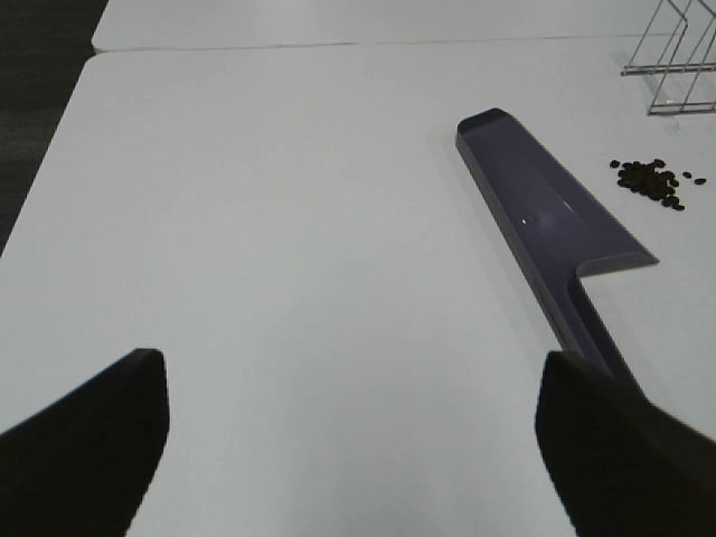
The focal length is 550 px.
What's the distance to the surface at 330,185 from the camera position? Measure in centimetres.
Approx. 49.9 centimetres.
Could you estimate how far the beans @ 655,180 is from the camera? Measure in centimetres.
Approx. 50.4 centimetres.
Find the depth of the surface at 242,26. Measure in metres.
Approx. 0.668 metres.
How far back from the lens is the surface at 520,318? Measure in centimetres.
Approx. 41.1 centimetres.
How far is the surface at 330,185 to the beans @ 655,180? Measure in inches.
Approx. 11.5 inches.
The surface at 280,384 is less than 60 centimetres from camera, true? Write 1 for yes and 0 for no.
1
